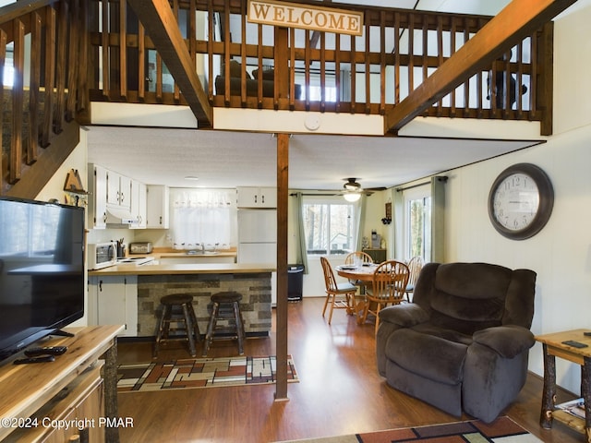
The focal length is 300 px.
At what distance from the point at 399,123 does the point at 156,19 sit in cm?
172

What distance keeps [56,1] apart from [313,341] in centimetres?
368

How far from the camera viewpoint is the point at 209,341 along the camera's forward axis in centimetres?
324

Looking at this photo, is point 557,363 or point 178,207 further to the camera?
point 178,207

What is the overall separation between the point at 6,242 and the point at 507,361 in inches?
114

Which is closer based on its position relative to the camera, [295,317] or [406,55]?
[406,55]

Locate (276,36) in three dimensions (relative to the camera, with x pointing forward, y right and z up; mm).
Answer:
(2299, -143, 1403)

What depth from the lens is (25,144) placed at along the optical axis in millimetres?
1841

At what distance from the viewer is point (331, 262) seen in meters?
6.07

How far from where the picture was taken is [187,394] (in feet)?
8.13

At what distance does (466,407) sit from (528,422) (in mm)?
432

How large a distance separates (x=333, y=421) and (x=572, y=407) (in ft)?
5.28

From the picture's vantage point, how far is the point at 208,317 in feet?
12.1

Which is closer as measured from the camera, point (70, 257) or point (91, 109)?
point (70, 257)

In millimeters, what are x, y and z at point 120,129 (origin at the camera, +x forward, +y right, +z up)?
(2311, -1333, 700)

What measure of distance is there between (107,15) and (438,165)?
354 cm

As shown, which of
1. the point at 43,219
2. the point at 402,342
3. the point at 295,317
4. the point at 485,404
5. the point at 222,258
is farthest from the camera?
the point at 222,258

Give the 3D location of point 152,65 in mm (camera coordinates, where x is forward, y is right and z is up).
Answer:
(3553, -1671, 1833)

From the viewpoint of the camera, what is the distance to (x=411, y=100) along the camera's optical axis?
6.57 feet

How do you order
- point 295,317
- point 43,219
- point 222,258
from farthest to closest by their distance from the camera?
point 222,258, point 295,317, point 43,219

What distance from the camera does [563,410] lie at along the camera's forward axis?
2033 mm

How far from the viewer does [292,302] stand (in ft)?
18.1

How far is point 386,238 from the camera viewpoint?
590 cm
